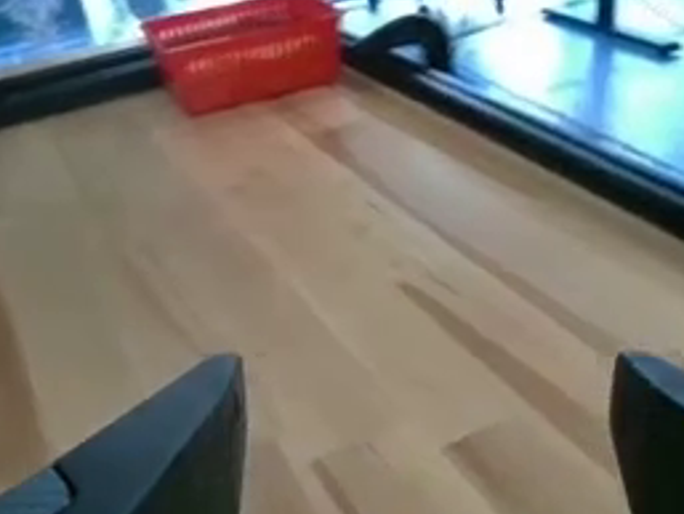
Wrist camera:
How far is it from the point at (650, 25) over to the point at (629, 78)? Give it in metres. 0.580 meters
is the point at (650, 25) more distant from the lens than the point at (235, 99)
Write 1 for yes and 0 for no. 1
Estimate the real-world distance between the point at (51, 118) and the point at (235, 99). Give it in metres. 0.160 meters
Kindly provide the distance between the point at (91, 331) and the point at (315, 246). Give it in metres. 0.130 meters
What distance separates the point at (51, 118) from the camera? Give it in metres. 0.722 meters
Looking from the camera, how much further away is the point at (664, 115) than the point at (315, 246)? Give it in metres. 2.261 meters
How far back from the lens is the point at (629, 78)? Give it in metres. 3.055 meters
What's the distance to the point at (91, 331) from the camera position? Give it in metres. 0.436 meters
